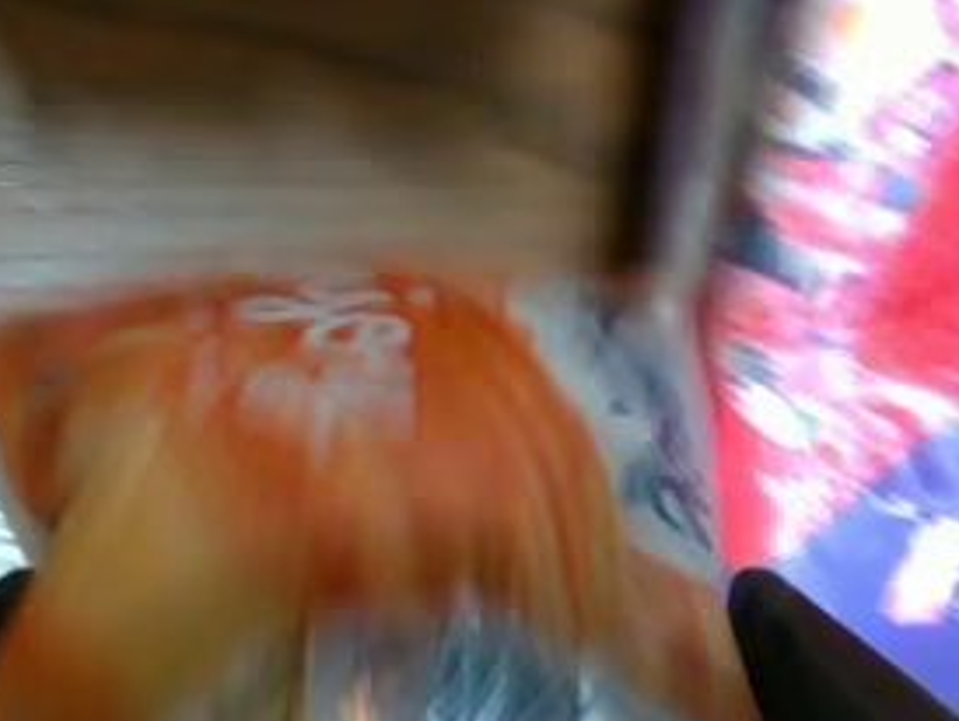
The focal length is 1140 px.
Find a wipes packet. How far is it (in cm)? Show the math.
Location: (414, 593)
Edges: (41, 562), (720, 567)
Size in pixels = sqrt((720 - 41)^2 + (567 - 562)^2) = 679 px
Real size ≈ 5.5 cm
Distance = focal length * real size / size in pixels = 1140 * 5.5 / 679 = 9.2 cm
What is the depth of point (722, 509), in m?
0.134
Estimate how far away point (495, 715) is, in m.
0.082
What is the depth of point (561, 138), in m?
0.167
